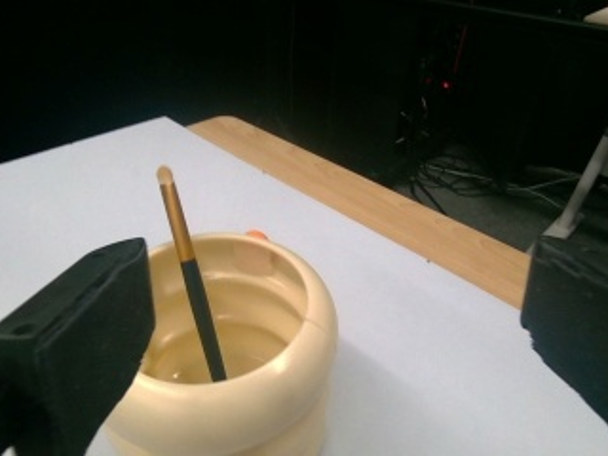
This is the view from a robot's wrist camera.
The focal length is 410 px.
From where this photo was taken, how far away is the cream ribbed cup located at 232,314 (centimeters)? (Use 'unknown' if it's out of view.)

23.0

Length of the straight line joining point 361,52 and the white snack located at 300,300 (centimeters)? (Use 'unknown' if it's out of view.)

unknown

